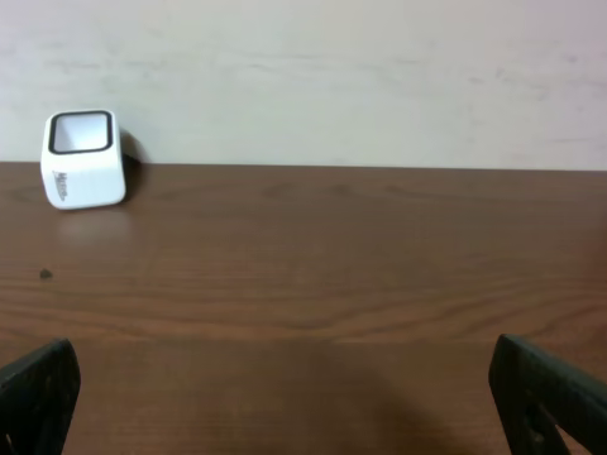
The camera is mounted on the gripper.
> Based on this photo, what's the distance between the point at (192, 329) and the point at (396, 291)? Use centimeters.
18.1
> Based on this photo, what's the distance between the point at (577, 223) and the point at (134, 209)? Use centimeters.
52.5
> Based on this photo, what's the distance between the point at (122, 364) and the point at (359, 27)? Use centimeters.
46.3
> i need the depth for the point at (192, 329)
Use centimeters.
32.2
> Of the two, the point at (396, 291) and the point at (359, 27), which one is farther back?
point at (359, 27)
